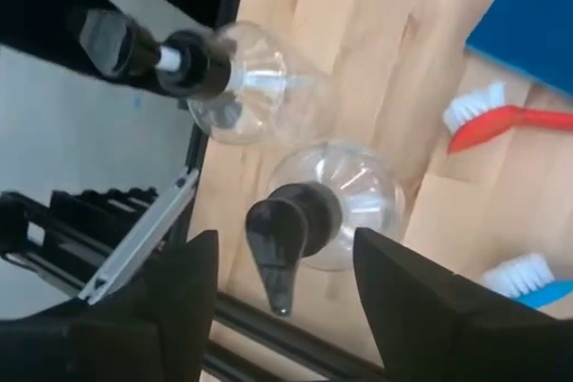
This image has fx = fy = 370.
(1) Because of the red brush at [479, 117], which side of the frame is the risky lane, right or left?
Solution: right
(2) For someone facing the lens head-on, which arm, left or right, would have to reach across their body to touch the blue brush at [521, 280]?
Solution: right
(3) After a quarter turn clockwise of the image, which of the red brush at [479, 117] or the blue brush at [521, 280] lies closer to the right edge?
Solution: the red brush
(4) Would nudging the blue brush at [521, 280] a little to the left in the camera's view make the gap between the blue brush at [521, 280] and the gripper larger or smaller?
Solution: smaller
(5) A scanner reads this picture one horizontal line at a time, beginning with the bottom line. Which of the red brush at [479, 117] or the blue brush at [521, 280] does it reach first?
Solution: the blue brush
